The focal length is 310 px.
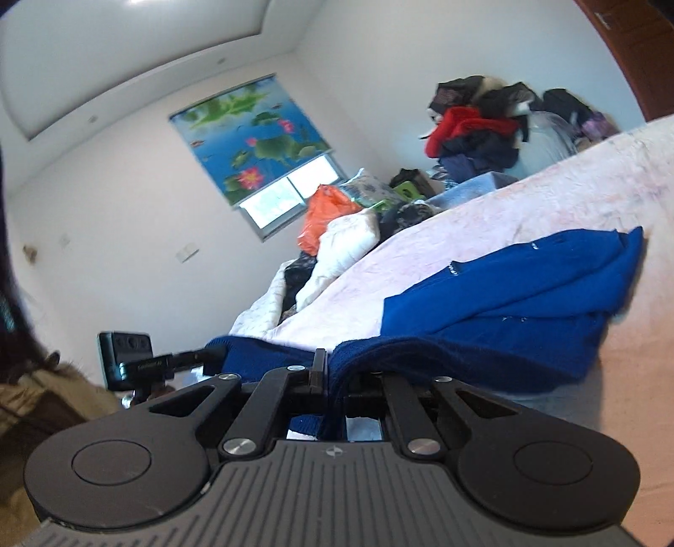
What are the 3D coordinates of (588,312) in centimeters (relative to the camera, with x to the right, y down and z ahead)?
(27.2, 3.2, 25.3)

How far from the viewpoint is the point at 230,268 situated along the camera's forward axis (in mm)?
2473

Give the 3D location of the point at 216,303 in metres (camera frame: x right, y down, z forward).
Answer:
(-0.935, 0.170, 2.385)

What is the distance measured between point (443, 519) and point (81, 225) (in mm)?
2893

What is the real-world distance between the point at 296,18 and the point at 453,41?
5.537 ft

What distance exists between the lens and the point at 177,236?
7.593ft

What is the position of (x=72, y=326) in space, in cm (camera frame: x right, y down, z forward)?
(-209.4, 35.9, 184.5)

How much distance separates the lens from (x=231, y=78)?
2663mm

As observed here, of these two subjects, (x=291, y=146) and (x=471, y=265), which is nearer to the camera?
(x=471, y=265)

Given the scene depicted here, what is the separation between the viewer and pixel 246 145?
104.76 inches

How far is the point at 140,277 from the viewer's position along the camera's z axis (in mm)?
2152

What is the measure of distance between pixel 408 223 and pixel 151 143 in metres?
2.435

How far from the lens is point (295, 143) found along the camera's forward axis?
288.3 centimetres

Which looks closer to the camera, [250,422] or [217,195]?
[250,422]

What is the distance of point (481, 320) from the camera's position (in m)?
0.394

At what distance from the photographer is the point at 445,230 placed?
0.858 metres

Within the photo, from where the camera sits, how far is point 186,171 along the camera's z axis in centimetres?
239.9

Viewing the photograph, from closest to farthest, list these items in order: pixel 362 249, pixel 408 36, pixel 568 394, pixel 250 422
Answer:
pixel 250 422, pixel 568 394, pixel 362 249, pixel 408 36

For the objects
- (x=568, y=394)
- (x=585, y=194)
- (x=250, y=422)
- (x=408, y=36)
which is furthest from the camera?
(x=408, y=36)

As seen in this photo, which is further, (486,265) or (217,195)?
(217,195)

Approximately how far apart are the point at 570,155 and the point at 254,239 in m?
2.492

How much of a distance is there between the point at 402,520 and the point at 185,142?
9.913ft

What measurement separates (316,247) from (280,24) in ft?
8.839
